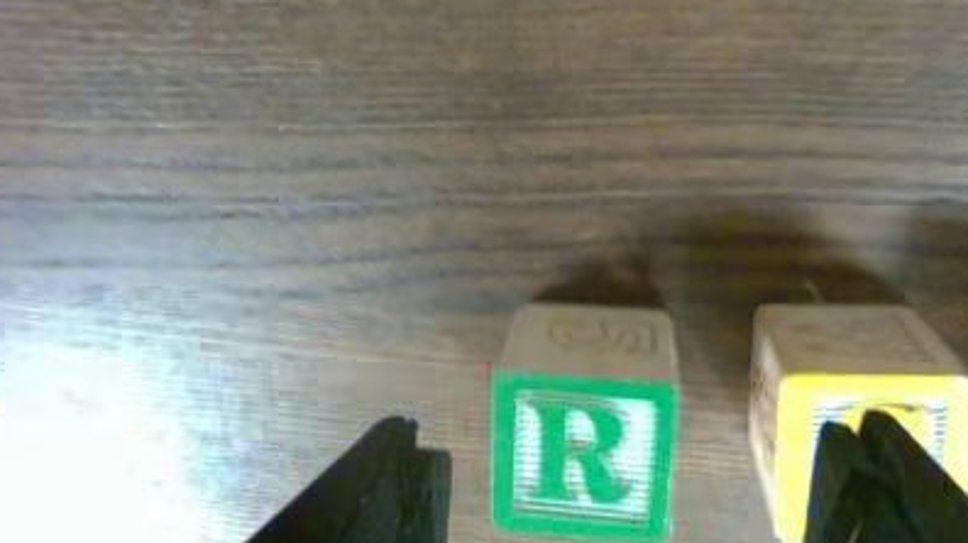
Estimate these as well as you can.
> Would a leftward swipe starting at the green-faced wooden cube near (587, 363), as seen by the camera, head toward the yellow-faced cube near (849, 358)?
no
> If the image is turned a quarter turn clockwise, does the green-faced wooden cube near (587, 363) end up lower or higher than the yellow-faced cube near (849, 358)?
higher
